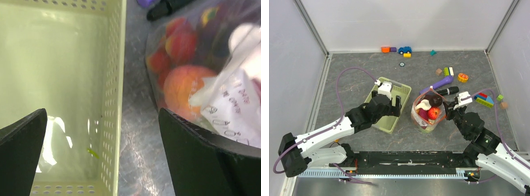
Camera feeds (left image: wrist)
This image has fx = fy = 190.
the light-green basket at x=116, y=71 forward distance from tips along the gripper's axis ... 93 mm
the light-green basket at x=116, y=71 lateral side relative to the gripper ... right
